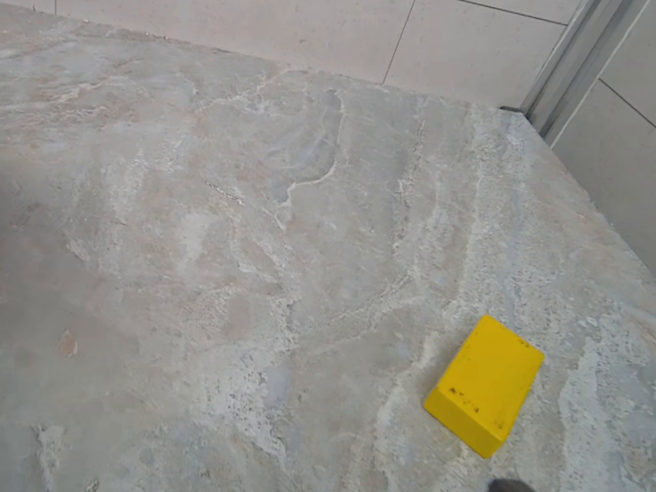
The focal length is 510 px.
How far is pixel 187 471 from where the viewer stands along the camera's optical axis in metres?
0.18

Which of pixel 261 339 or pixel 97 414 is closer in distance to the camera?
pixel 97 414

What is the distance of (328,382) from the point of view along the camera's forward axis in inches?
9.19

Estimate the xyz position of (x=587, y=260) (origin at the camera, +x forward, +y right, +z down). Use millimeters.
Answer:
(374, 163, 7)

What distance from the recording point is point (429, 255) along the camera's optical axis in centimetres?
32.1

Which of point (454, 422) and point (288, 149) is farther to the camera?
point (288, 149)

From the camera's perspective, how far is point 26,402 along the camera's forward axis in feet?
0.59

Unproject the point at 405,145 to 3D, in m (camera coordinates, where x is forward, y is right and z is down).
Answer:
(0.409, 0.055, -0.072)

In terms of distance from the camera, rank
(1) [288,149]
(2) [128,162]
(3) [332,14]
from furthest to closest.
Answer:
(3) [332,14] > (1) [288,149] > (2) [128,162]

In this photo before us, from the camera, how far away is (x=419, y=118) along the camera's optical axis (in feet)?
1.49

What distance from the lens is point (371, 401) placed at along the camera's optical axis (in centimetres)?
23.5

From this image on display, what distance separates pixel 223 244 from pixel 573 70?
38.7 cm

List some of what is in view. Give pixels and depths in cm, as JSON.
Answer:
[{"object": "yellow block", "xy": [485, 385], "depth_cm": 24.4}]

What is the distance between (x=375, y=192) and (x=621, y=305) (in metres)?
0.16

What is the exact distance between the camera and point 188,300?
238 mm

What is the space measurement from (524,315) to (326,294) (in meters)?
0.12

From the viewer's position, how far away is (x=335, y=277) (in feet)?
0.92

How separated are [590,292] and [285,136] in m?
0.21
